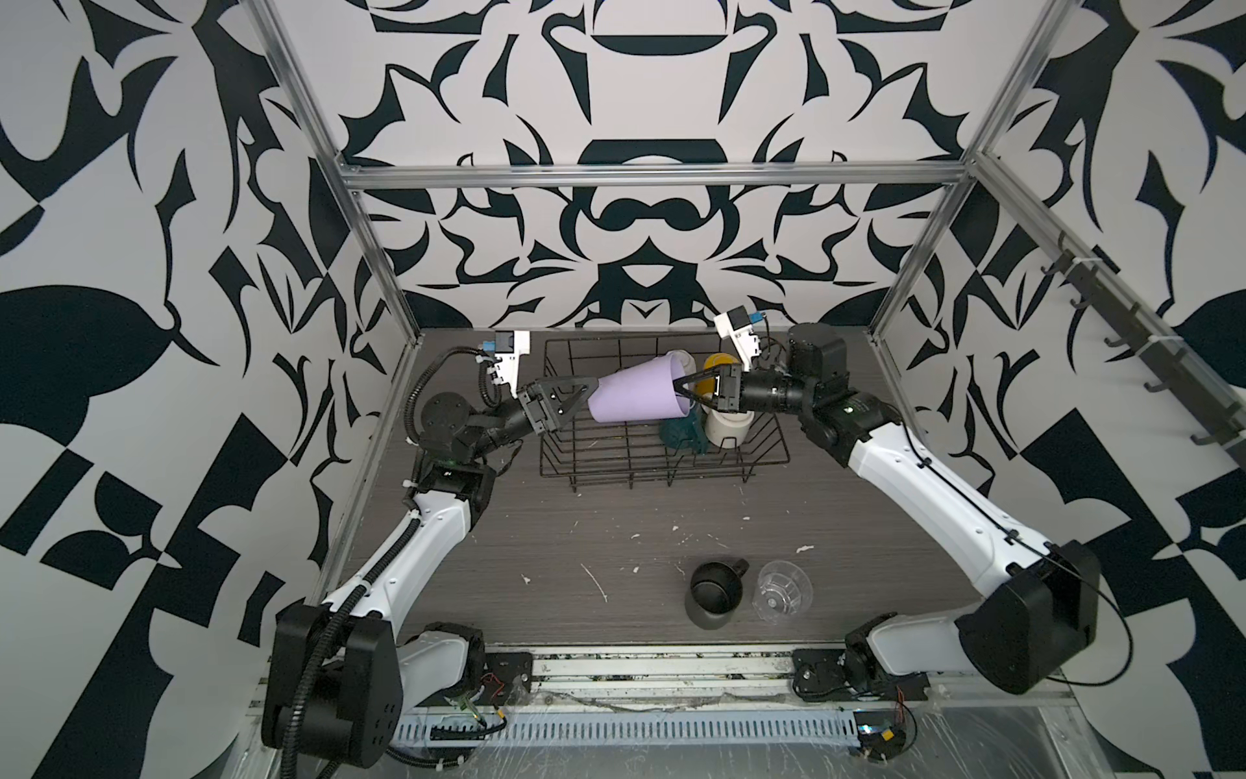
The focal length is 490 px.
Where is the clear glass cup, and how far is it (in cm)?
(784, 592), 83.2 cm
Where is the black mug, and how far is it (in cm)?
(715, 589), 83.5 cm
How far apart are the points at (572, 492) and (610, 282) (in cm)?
50.5
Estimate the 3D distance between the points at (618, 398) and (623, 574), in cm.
35.7
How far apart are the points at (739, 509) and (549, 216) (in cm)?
71.0
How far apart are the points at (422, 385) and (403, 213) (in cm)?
65.2
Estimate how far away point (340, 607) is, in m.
0.422
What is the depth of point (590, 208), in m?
1.036
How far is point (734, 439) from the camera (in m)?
0.946
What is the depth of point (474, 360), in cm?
64.2
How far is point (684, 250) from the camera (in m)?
1.113
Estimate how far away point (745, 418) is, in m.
0.941
